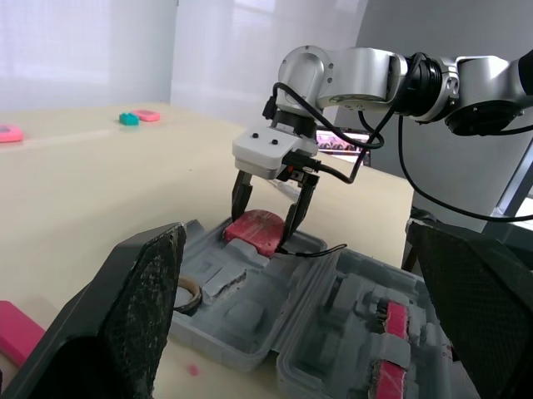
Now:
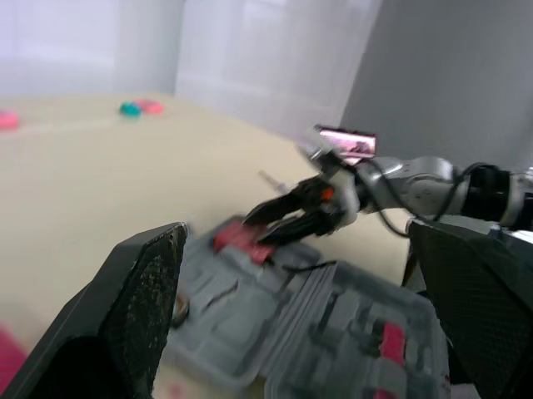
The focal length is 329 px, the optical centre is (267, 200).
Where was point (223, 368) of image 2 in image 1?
[237, 348]
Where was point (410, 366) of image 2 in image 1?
[414, 339]
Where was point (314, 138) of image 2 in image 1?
moved
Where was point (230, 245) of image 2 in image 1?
[236, 238]
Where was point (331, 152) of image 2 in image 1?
moved
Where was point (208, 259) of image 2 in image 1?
[217, 252]
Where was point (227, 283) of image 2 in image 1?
[236, 273]
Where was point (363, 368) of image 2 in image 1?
[369, 343]
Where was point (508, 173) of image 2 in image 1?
moved
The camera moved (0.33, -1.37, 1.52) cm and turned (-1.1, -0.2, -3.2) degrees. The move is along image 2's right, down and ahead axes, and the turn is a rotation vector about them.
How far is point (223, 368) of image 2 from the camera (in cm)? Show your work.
Match in image 1: (237, 348)
Lens distortion: small
Without the rotation = (237, 348) rotated by (1.1, 0.2, 3.2) degrees = (230, 339)
Parallax in y = 339 - 368 = -29 px
Pixels from centre = 339 - 200 = 139 px
Depth = (focal length * move down - pixels from centre * move ahead) / parallax = (329 * (-1.37) - 139 * 1.52) / (-29) = (-450.73 - 211.28) / (-29) = -662.01 / (-29) = 22.8 cm
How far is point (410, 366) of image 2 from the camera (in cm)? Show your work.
Match in image 1: (414, 339)
Lens distortion: small
Without the rotation = (414, 339) rotated by (1.1, 0.2, 3.2) degrees = (406, 340)
Parallax in y = 340 - 366 = -26 px
Pixels from centre = 340 - 200 = 140 px
Depth = (focal length * move down - pixels from centre * move ahead) / parallax = (329 * (-1.37) - 140 * 1.52) / (-26) = (-450.73 - 212.8) / (-26) = -663.53 / (-26) = 25.5 cm
